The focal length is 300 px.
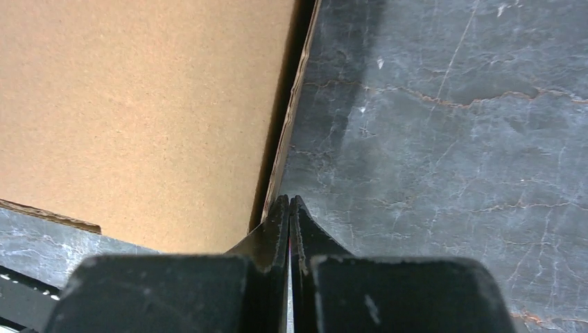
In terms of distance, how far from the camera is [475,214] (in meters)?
0.16

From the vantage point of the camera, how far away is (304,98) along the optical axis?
15.9 centimetres

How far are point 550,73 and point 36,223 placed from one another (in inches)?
12.40

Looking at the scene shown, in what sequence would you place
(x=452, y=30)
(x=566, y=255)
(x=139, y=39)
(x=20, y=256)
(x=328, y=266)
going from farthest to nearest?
(x=20, y=256) → (x=566, y=255) → (x=452, y=30) → (x=139, y=39) → (x=328, y=266)

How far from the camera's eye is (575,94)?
143mm

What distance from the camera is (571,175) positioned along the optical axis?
0.15 m

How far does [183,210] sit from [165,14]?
76mm

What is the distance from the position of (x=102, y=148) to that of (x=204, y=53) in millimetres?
58

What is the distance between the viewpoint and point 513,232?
0.16 m

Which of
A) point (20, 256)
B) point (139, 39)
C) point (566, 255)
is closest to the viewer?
point (139, 39)

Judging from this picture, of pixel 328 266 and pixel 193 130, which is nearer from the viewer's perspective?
pixel 328 266

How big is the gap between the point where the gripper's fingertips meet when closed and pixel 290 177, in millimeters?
25

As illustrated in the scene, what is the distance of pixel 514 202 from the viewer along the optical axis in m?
0.16

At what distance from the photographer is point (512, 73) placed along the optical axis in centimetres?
14.4

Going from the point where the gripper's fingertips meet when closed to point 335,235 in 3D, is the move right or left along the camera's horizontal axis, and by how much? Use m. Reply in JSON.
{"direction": "right", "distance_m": 0.027}

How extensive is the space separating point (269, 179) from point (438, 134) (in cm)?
9.4

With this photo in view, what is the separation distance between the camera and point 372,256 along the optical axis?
17.8 centimetres

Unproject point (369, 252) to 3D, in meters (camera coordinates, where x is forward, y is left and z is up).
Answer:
(0.177, -0.046, -0.050)

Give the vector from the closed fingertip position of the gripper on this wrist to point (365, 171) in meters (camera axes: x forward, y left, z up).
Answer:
(0.016, -0.042, 0.015)

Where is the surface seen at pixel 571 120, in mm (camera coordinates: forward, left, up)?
(146, -137, 23)

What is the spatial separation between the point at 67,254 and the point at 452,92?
0.26m

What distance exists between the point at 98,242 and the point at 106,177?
0.10 m

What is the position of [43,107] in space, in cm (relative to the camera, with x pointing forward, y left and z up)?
(12.5, 10.5, 2.5)

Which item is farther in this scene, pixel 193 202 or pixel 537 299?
pixel 537 299

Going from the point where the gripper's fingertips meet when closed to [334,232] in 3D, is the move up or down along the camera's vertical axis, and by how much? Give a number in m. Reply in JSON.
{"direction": "down", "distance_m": 0.021}

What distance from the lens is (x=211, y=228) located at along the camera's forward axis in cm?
12.1

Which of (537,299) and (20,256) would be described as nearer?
(537,299)
